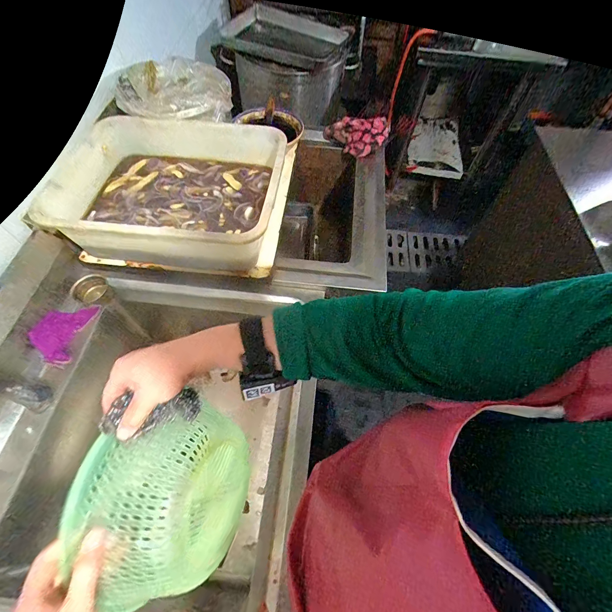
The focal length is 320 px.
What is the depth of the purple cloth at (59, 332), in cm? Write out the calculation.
Edge pixels: (95, 305), (58, 366)
Physical span ≈ 14.6 cm
Span in pixels = √((95 − 58)² + (366 − 305)²) = 71 px
Distance = focal length × physical span ÷ span in pixels = 320 × 14.6 ÷ 71 = 65.8 cm
